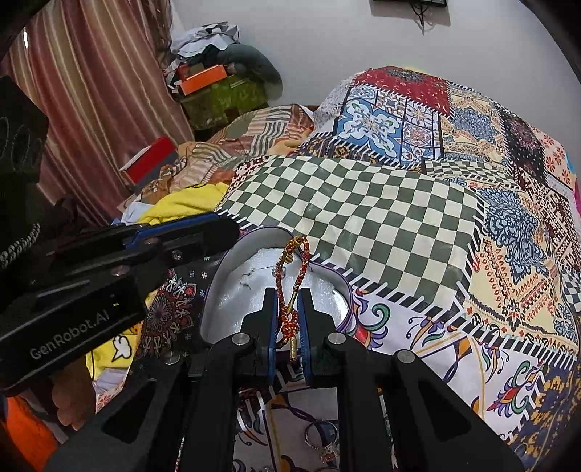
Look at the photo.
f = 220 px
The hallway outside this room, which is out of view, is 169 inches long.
Distance of the point seen at (x=217, y=290) from the lens (centimeters)?
About 15.2 cm.

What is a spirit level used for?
A spirit level is used to check whether a surface is perfectly horizontal or vertical.

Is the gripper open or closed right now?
Nearly closed, around a twisted cord

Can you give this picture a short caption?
Gripper holding a twisted cord over a bowl

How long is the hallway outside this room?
The hallway is 169 inches long.

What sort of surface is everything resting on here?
A bed with a patchwork cover

